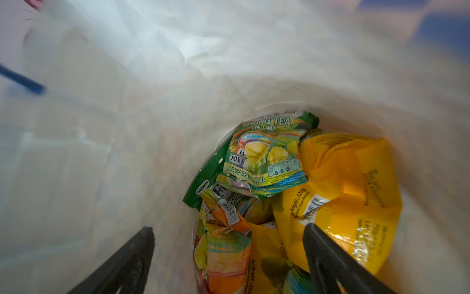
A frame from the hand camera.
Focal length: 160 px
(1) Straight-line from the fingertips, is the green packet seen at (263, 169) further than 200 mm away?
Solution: no
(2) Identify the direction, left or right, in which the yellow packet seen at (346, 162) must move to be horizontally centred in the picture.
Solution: left
